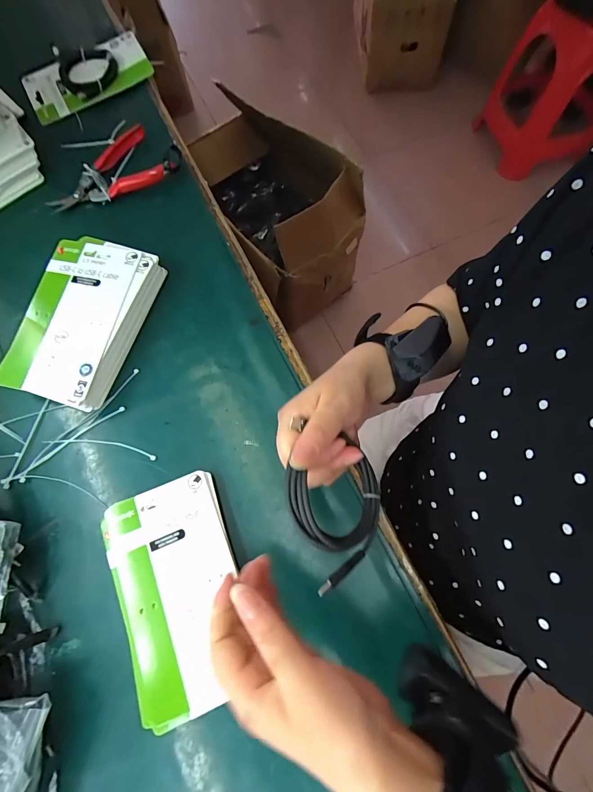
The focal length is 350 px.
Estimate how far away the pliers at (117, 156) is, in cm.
46.1
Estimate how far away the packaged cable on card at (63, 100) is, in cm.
50.3
